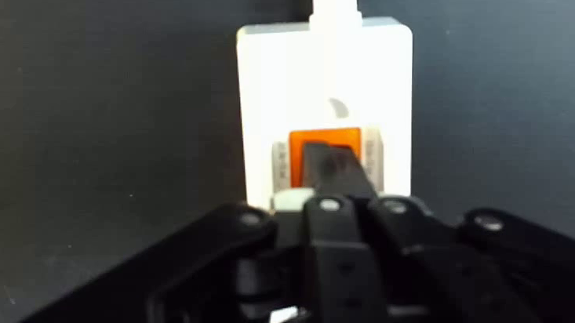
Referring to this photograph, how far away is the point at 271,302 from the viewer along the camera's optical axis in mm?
127

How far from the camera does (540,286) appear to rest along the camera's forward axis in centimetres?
11.9

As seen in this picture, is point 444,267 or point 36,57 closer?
point 444,267

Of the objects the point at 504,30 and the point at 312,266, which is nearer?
the point at 312,266

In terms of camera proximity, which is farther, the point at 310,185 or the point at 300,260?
the point at 310,185

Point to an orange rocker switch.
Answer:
(296,147)

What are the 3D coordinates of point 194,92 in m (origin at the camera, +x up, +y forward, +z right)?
(0.025, 0.206, -0.034)

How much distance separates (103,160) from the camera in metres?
0.213

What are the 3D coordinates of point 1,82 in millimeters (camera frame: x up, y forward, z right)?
(29, 201, -105)

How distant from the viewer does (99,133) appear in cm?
20.9

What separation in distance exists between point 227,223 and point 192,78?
9.9 cm

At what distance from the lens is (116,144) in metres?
0.211

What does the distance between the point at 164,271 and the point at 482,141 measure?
15.0cm

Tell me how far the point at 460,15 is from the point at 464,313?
0.137 meters

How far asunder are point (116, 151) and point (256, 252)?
0.368ft

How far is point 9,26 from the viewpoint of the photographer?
19.5cm

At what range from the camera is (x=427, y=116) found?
0.214 metres

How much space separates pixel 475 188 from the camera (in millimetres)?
223
